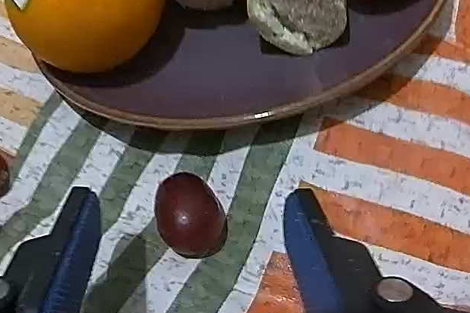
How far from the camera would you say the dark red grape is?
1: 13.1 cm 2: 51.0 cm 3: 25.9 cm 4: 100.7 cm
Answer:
1
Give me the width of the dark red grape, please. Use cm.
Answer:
2.0 cm
